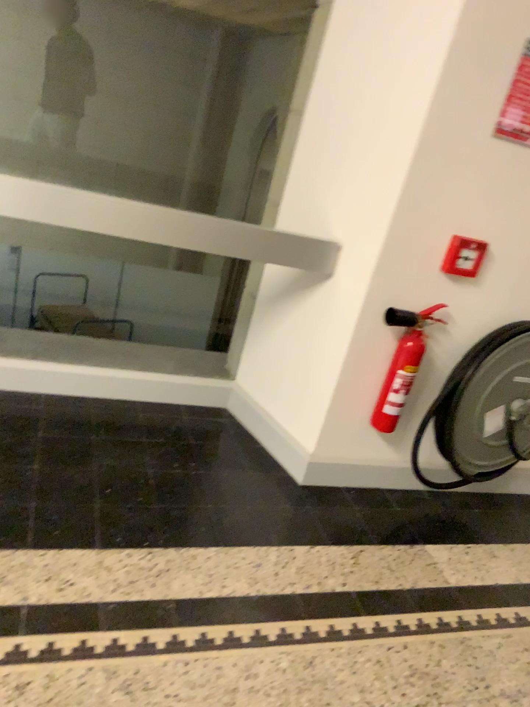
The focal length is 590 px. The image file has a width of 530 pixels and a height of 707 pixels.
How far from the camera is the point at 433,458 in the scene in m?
2.58

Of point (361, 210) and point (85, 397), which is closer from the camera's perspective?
point (361, 210)

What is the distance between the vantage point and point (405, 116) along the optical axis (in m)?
1.95

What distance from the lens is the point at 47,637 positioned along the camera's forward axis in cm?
149

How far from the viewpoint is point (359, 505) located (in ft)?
7.73

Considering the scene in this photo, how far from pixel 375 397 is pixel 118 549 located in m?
1.11

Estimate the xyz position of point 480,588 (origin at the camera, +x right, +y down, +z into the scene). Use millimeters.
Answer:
(762, 843, 2086)

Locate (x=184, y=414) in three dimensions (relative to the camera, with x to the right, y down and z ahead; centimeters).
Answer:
(-37, 28, 265)

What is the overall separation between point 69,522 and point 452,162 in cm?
173

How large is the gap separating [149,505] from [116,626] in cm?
50

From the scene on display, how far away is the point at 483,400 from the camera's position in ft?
7.46

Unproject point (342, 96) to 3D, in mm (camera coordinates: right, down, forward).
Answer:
(282, -944, 2172)

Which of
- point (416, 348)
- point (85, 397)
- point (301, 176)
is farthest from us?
point (85, 397)

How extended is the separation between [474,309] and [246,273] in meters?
1.00

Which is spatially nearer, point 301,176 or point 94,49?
point 94,49

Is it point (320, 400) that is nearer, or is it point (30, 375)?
point (320, 400)

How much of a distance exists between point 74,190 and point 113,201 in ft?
0.40

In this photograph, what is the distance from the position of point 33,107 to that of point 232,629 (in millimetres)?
1851

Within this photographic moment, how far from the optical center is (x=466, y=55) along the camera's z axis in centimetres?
183

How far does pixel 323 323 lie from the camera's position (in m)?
2.30

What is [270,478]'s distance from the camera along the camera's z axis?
240cm

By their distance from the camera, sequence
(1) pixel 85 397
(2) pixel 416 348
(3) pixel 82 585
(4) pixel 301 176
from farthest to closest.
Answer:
(1) pixel 85 397 → (4) pixel 301 176 → (2) pixel 416 348 → (3) pixel 82 585

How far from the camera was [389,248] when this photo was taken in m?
2.06
